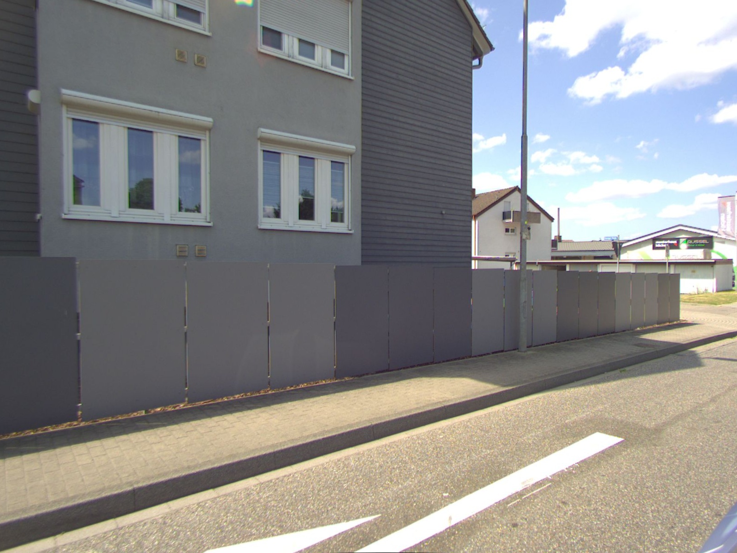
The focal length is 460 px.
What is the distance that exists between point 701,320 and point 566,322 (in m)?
7.77

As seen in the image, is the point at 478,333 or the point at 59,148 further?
the point at 478,333

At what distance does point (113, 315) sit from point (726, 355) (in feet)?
33.5

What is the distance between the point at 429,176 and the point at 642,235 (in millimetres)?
47123

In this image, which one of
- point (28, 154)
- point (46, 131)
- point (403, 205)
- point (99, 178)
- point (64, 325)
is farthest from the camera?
point (403, 205)

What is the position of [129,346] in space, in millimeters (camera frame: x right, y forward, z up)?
(-2252, 4421, -637)

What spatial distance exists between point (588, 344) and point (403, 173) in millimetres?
5270

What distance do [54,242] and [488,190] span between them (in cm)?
5298

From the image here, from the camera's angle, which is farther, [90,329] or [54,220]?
[54,220]

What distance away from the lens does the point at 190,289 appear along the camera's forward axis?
187 inches

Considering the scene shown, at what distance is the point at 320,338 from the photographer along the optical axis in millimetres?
5688

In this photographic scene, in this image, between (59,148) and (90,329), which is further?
(59,148)

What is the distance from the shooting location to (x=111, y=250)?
19.8 feet

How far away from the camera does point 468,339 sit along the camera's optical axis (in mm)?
7434

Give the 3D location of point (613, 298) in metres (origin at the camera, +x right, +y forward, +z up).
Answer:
(5.77, 10.54, -0.50)

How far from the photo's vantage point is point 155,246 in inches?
249

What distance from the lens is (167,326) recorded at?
15.1 feet

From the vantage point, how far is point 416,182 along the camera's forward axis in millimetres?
10636

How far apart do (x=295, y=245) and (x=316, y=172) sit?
130 centimetres

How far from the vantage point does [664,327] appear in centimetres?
1177

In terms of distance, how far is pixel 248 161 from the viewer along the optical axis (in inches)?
278

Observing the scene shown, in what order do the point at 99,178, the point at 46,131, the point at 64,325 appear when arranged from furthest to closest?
the point at 99,178 > the point at 46,131 > the point at 64,325

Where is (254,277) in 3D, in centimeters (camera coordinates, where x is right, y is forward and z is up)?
(-127, 516, -1)
